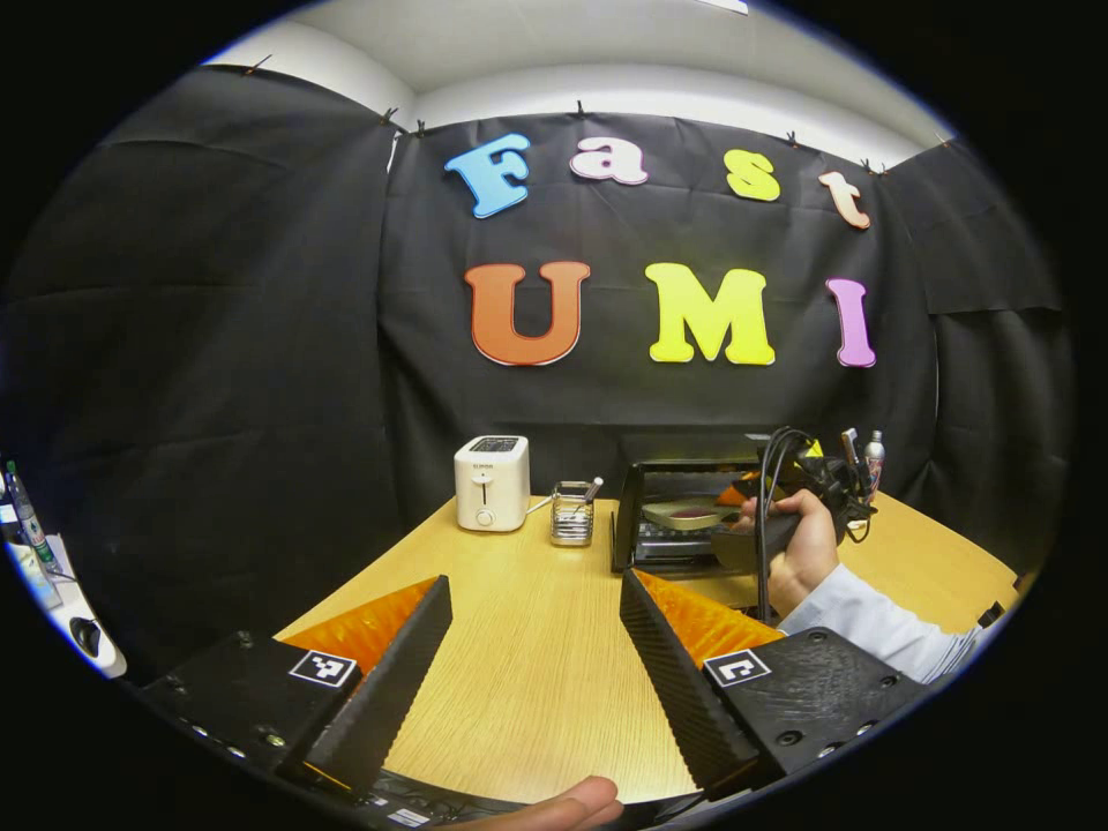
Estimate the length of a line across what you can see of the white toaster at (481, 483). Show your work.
Real span ≈ 12.5 cm
Edge pixels: (455, 485), (529, 482)
Apparent span = sqrt((529 - 455)^2 + (485 - 482)^2) = 74 px
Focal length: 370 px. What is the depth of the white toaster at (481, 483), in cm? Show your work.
Distance = focal length * real span / apparent span = 370 * 12.5 / 74 = 62.5 cm
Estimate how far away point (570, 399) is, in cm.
83.2
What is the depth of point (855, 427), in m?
0.723
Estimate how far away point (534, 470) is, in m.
0.851
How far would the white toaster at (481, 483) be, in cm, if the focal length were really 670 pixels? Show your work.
Distance = focal length * real span / apparent span = 670 * 12.5 / 74 = 113.2 cm
